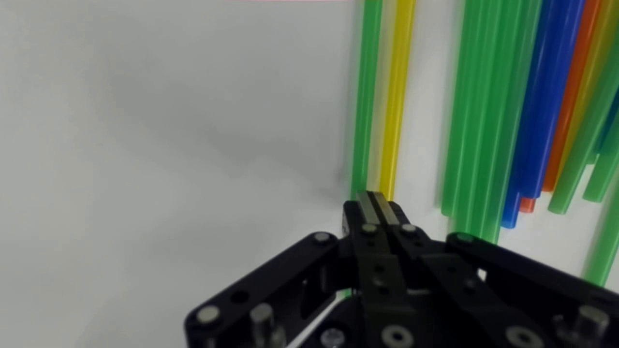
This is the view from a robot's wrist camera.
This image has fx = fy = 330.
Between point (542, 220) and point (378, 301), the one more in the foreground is point (378, 301).
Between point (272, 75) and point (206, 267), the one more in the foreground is point (272, 75).
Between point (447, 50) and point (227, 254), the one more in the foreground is point (447, 50).
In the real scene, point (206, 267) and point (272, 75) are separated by 11 cm, point to point.
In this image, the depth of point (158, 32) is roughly 15 cm.
